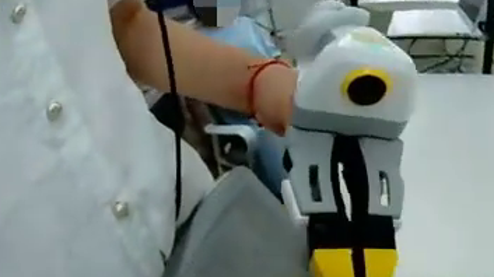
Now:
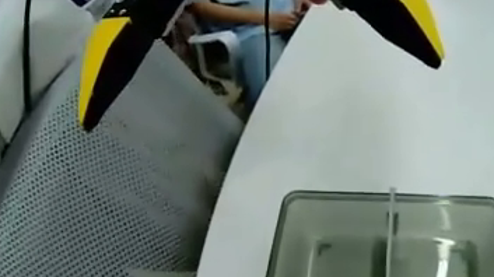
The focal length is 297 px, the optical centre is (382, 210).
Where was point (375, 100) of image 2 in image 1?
[405, 218]
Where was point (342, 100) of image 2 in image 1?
hidden
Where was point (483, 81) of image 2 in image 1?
[472, 194]
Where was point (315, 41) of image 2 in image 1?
hidden
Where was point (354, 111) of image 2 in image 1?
hidden
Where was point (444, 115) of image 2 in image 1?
[450, 226]
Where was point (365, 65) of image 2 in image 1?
hidden
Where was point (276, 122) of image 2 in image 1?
hidden
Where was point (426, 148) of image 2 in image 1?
[442, 251]
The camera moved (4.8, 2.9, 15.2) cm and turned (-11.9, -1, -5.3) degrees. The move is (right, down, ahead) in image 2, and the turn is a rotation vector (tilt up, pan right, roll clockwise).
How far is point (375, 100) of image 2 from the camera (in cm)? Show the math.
In image 1: (405, 218)
Lens distortion: too large to triangulate
Depth by eye ≈ 25.2 cm
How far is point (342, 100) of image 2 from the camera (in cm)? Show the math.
In image 1: hidden, so can't triangulate
Depth by eye ≈ 25.4 cm
